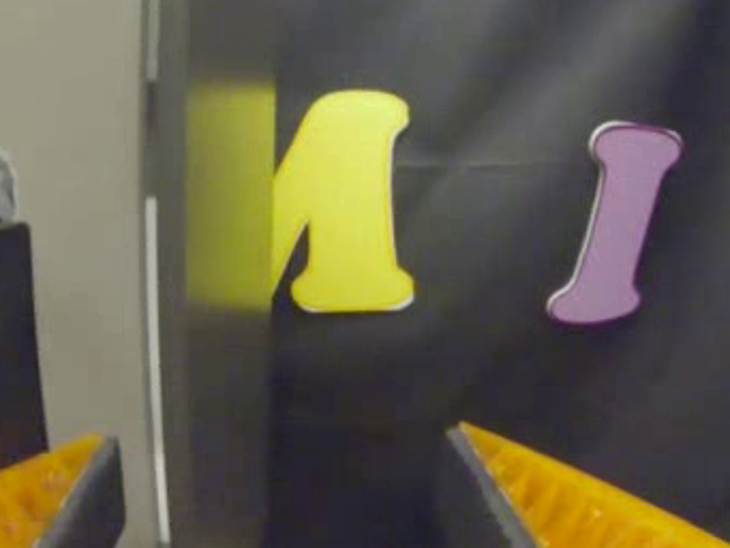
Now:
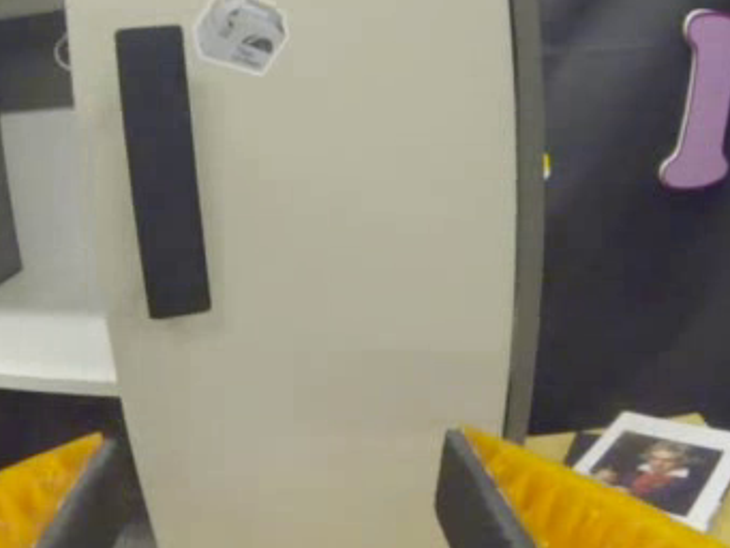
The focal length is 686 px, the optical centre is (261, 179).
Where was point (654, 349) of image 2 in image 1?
hidden
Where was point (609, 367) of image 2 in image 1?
hidden
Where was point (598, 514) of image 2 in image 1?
on the gripper
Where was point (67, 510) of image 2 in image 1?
on the gripper
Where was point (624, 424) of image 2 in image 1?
out of view
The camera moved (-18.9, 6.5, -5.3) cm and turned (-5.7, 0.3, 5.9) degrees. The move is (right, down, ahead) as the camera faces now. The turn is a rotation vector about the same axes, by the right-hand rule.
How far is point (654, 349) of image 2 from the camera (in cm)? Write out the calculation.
In image 1: hidden, so can't triangulate
Estimated depth ≈ 85.6 cm
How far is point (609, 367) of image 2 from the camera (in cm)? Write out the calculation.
In image 1: hidden, so can't triangulate
Estimated depth ≈ 87.0 cm
